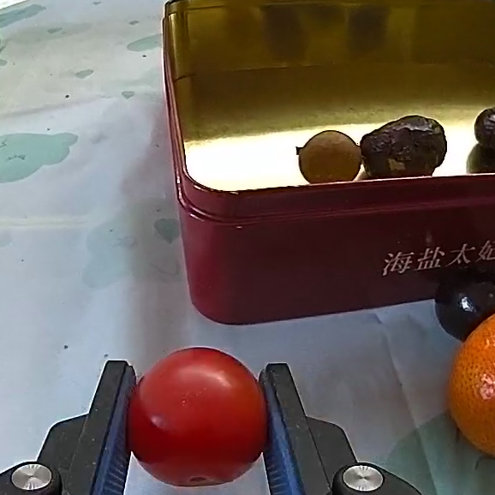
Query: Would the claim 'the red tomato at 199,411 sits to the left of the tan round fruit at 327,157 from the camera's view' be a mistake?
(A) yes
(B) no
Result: (B)
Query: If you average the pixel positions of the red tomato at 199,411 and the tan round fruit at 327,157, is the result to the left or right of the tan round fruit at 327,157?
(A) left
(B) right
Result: (A)
